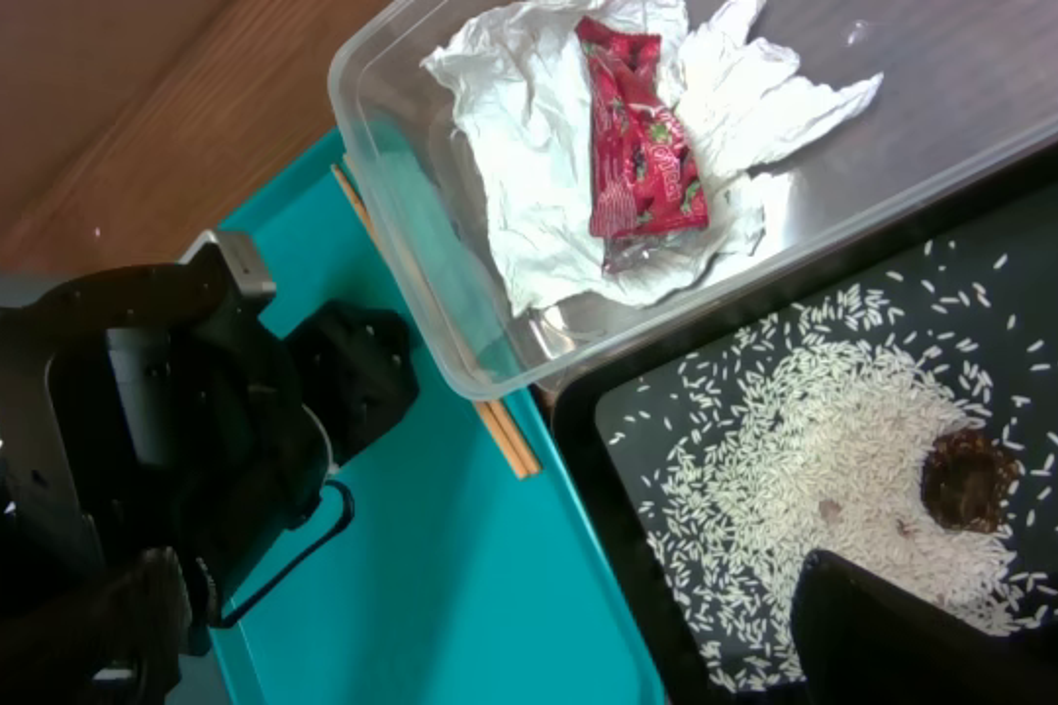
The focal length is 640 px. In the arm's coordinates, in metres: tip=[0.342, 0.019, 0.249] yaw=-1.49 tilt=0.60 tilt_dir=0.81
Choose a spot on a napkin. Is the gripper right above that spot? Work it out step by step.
Napkin: at (512, 136)
Going straight down, the gripper lands at: (694, 423)
Error right in the picture: about -0.095 m
Error up in the picture: about 0.156 m
Picture right, in the arm's axes = (cos(yaw), sin(yaw)) = (cos(-1.49), sin(-1.49)) = (0.081, -0.997)
Picture up, in the arm's axes = (-sin(yaw), cos(yaw)) = (0.997, 0.081)
Move = error right * picture right + error up * picture up = -0.095 * (0.081, -0.997) + 0.156 * (0.997, 0.081) = (0.148, 0.107) m
Target = tip + move = (0.342, 0.019) + (0.148, 0.107) = (0.490, 0.126) m
Distance to move = sqrt(0.148^2 + 0.107^2) = 0.183 m
Lined up (within 0.02 m)? 0.183 >= 0.02, so no
